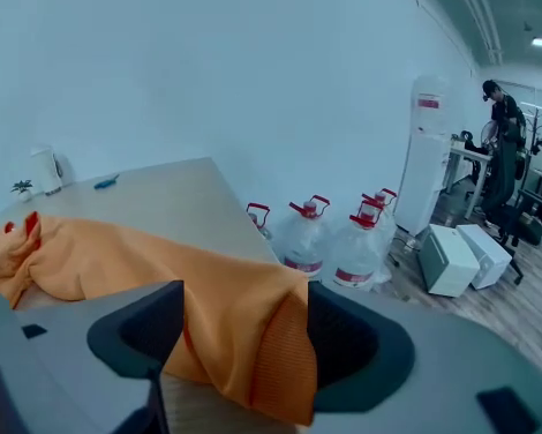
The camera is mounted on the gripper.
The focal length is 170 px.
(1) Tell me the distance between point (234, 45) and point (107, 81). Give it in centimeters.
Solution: 51 centimeters
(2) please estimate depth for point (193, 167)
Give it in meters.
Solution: 0.53 meters
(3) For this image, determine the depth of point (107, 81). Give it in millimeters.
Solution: 351 millimeters
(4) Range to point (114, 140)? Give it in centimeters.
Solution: 47 centimeters
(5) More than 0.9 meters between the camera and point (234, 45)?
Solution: no
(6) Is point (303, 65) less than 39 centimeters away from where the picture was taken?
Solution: no
